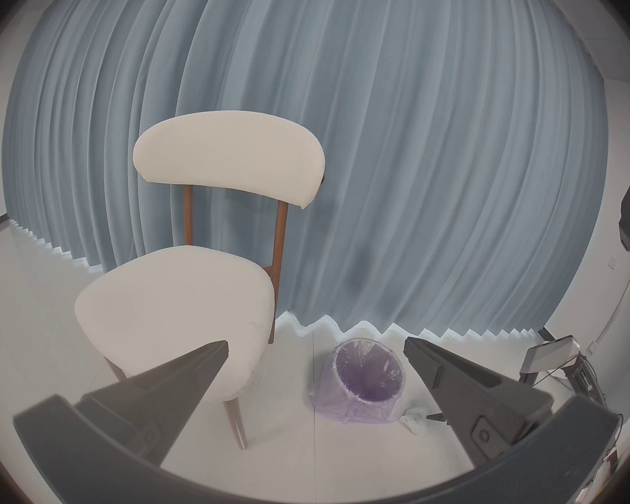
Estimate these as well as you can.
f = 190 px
Question: I'd like to know the distance between the surface at (411, 285) and the surface at (470, 136). Measure in meters.
Answer: 0.652 meters

Question: What is the depth value of the surface at (189, 241) (meters)?
Answer: 0.546 meters

Question: How much depth separates the surface at (272, 189) from the surface at (470, 136) (meters)?
Answer: 0.086 meters

